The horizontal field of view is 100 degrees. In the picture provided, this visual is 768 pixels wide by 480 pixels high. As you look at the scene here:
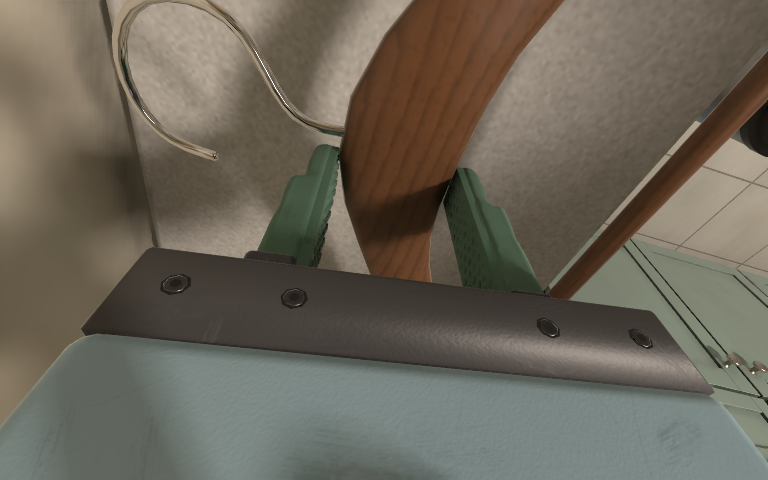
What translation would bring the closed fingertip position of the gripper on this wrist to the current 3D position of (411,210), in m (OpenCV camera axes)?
(0.008, 0.016, -0.002)

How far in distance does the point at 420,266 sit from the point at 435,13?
11.0 cm

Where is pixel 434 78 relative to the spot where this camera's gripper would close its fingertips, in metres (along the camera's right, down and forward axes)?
(0.013, -0.027, -0.037)

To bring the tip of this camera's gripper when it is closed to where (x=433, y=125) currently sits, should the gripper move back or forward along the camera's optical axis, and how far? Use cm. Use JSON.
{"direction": "back", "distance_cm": 2.7}

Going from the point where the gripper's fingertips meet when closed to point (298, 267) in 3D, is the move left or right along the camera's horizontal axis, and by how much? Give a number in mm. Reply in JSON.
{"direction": "left", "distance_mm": 22}

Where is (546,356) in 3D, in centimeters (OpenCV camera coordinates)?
(3.0, 2.2, 6.0)

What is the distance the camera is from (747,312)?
104.1 cm

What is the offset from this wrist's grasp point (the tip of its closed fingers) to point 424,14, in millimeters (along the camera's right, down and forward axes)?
(8, -41, -48)

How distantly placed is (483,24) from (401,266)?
0.109 metres

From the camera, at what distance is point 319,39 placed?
0.197m

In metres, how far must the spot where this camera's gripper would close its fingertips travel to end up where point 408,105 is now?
0.037

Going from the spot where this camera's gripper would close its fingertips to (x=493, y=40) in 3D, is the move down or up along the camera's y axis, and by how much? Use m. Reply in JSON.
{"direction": "up", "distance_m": 0.035}

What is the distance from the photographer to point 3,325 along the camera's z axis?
20.9 centimetres

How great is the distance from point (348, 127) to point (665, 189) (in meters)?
0.140

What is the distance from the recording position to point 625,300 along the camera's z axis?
0.900 m

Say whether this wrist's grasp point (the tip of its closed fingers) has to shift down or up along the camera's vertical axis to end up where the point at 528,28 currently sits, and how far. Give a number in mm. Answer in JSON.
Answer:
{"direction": "up", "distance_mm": 38}

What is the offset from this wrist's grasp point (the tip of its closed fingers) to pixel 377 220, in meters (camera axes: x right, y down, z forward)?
(-0.008, 0.020, 0.002)

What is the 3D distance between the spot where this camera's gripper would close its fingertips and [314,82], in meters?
0.109

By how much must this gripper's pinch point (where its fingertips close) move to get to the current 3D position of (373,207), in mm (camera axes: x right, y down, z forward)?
(-10, 15, -3)

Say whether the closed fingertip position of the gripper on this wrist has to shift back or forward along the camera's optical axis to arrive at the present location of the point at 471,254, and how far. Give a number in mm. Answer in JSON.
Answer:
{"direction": "back", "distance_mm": 39}
